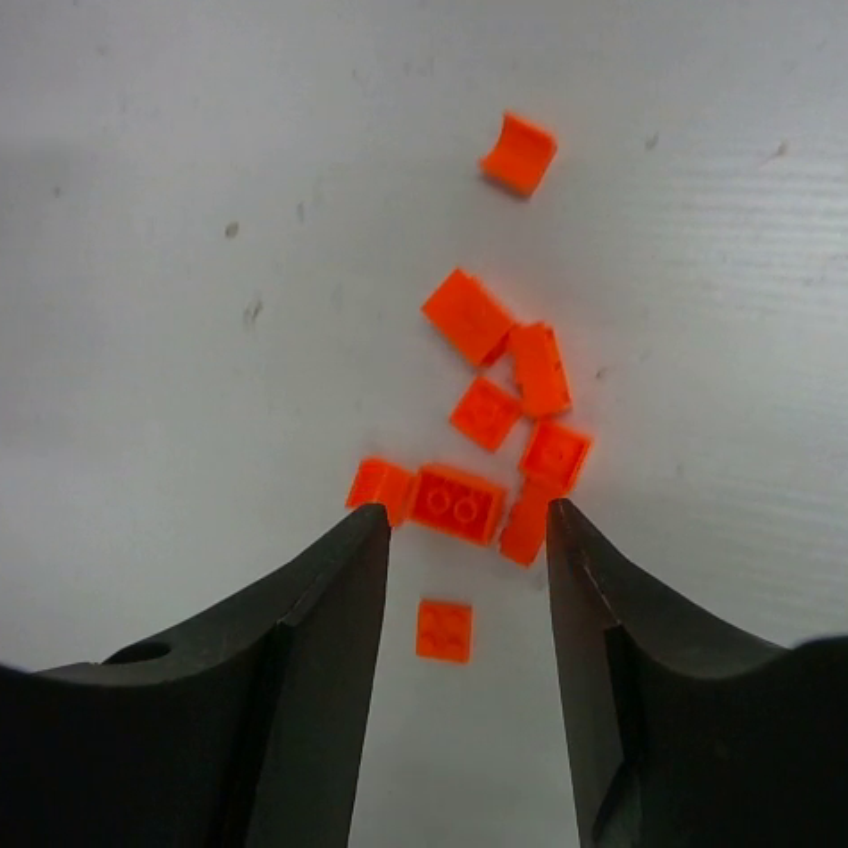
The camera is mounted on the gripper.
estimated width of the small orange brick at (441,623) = 1.6 centimetres
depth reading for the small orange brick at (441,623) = 20.8 centimetres
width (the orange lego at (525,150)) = 1.5 centimetres
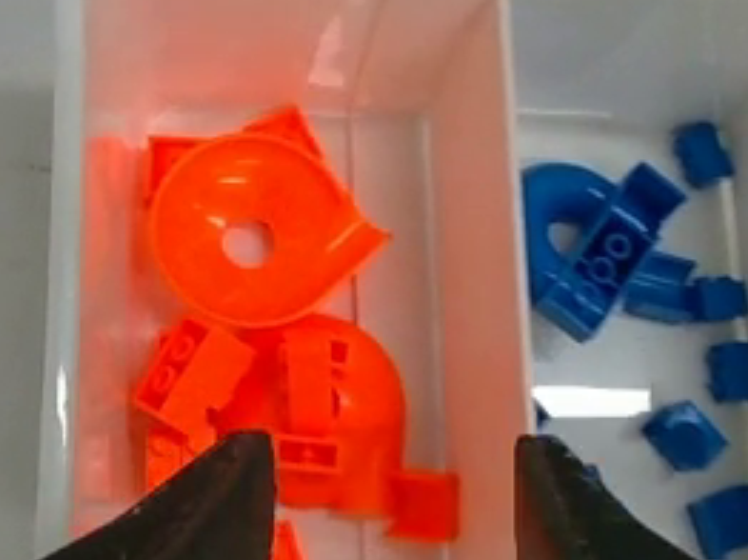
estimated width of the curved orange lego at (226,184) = 4.7 centimetres
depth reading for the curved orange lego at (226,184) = 26.4 centimetres
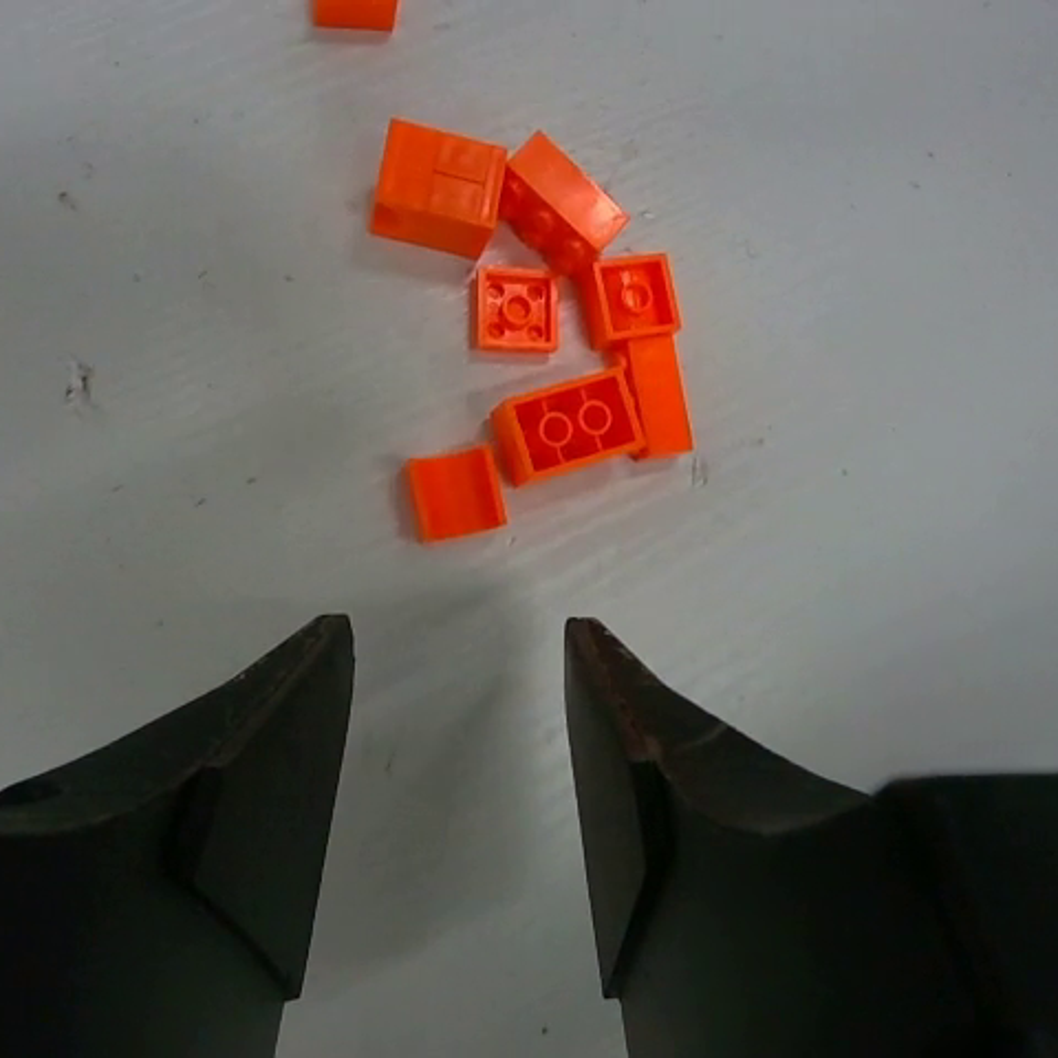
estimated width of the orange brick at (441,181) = 2.1 centimetres
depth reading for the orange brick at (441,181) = 15.5 centimetres
